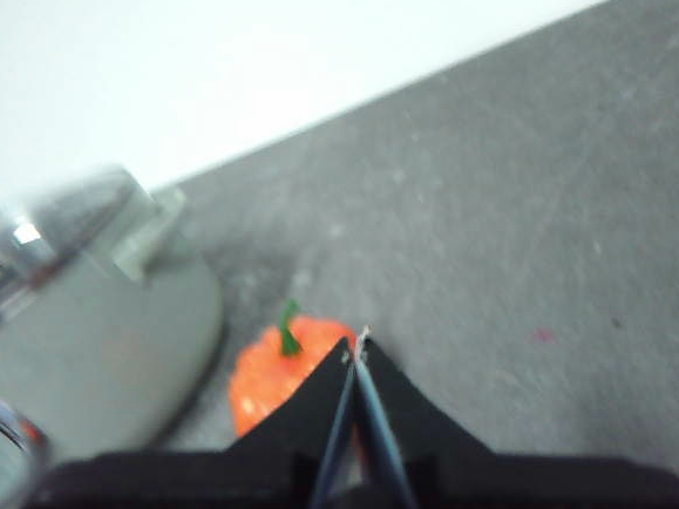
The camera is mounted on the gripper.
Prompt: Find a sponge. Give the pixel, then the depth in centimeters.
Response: not found

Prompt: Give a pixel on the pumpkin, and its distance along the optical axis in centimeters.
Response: (278, 373), 28.0 cm

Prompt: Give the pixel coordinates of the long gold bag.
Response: not in frame

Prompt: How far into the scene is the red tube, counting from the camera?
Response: not found

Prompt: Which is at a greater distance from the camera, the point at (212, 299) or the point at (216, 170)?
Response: the point at (216, 170)

